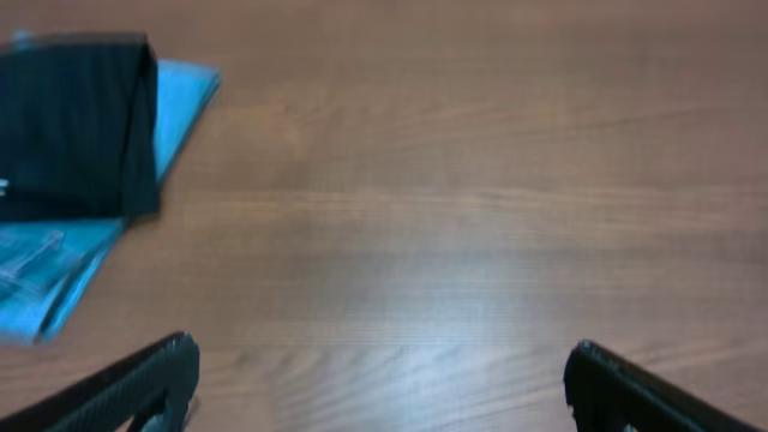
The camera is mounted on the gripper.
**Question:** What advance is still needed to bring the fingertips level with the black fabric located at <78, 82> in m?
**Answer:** about 0.316 m

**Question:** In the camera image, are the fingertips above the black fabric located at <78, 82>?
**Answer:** no

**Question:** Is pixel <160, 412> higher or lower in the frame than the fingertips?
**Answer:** lower

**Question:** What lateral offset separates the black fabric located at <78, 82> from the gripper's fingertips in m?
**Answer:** left 0.293 m

